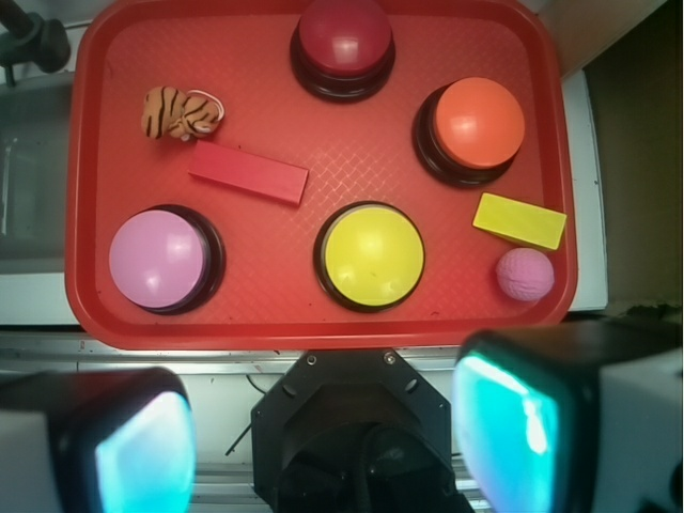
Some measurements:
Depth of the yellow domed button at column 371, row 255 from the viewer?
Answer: 23.8 centimeters.
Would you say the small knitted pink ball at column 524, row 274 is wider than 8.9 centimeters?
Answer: No.
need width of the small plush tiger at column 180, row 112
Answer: 3.2 centimeters.
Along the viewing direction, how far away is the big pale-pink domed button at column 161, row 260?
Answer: 23.1 centimeters.
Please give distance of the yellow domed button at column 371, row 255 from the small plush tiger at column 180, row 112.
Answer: 16.5 centimeters.
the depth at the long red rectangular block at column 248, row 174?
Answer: 26.3 centimeters.
